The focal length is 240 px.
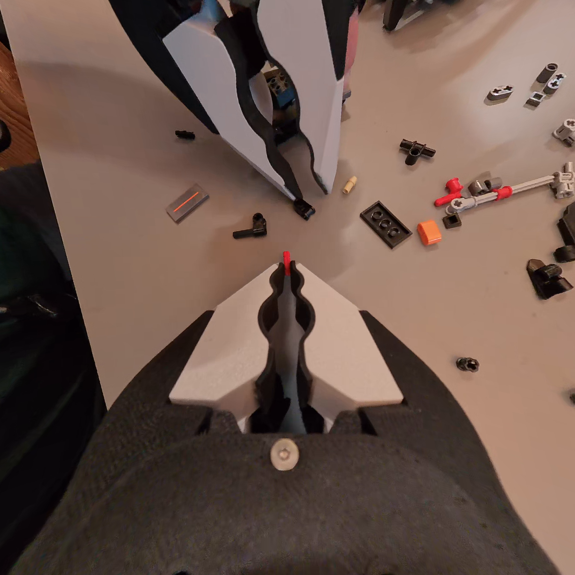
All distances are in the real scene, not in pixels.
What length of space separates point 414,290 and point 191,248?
15.5 cm

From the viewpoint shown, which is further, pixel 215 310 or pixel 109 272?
pixel 109 272

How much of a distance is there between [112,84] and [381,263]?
31.1 cm

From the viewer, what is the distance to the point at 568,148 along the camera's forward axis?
0.514ft

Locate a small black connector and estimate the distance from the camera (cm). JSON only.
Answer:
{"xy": [304, 209], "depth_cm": 16.8}

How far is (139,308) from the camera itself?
170mm

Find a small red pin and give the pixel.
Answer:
[286,260]

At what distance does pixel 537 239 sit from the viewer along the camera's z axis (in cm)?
14.5

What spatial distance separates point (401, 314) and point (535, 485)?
9.7cm

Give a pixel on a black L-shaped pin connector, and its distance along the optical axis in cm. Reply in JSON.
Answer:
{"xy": [253, 228], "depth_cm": 16.6}

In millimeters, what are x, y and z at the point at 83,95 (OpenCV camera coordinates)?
(-203, -191, 240)

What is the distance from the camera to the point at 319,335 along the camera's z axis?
0.08 metres

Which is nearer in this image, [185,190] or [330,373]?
[330,373]

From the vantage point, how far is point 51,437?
6.91 inches

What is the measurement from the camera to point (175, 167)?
0.20 meters

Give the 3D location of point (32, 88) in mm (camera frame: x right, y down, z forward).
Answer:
(-269, -210, 255)

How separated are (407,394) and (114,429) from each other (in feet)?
0.24

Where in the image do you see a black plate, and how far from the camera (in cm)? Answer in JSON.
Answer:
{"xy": [385, 224], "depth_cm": 16.1}

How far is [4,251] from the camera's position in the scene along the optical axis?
0.600ft

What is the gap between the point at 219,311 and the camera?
0.09 meters

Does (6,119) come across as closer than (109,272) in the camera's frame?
No
